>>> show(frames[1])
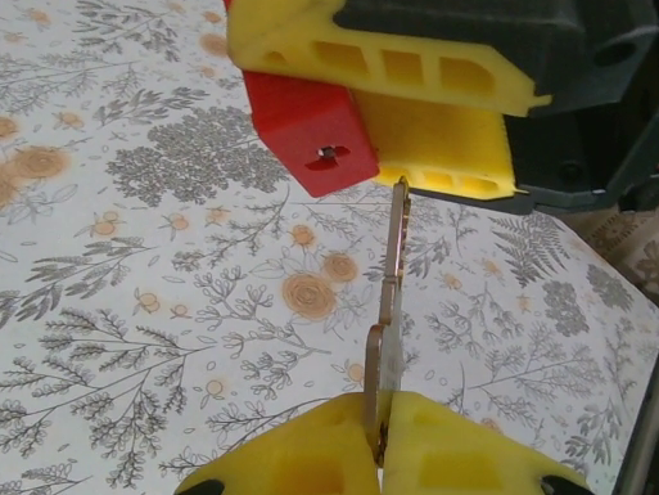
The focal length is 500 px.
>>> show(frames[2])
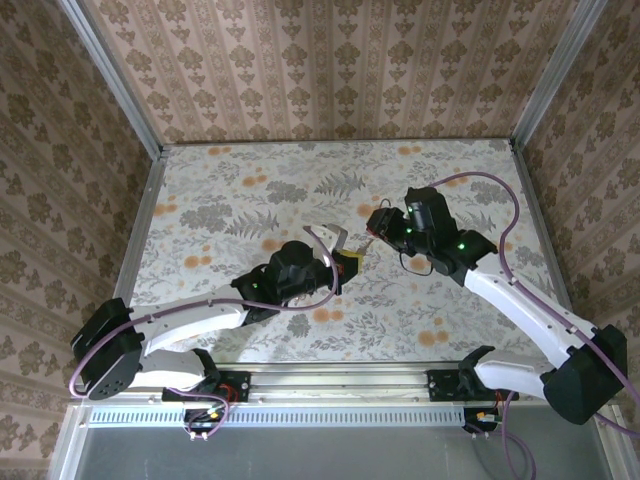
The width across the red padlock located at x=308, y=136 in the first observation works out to 0.020 meters.
